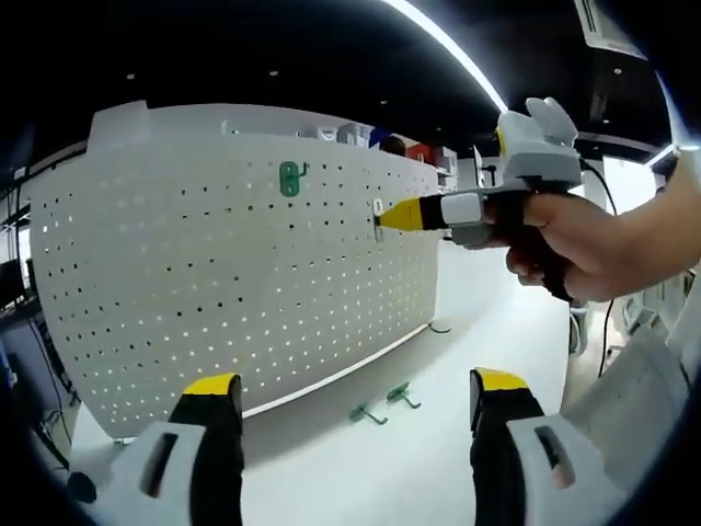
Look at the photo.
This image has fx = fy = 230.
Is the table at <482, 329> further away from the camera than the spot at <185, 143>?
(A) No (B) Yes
B
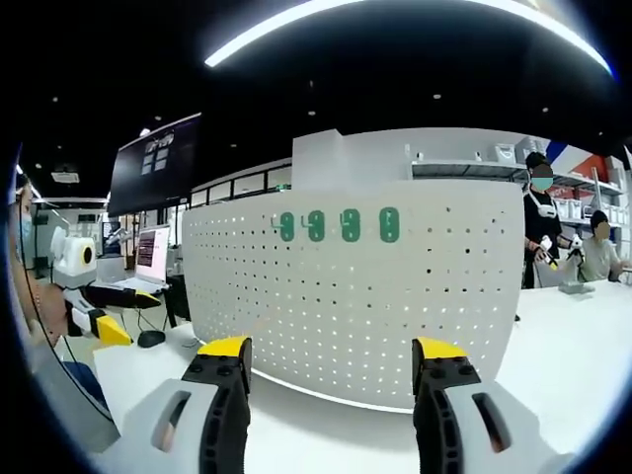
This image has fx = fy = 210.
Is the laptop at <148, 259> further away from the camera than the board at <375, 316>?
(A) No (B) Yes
B
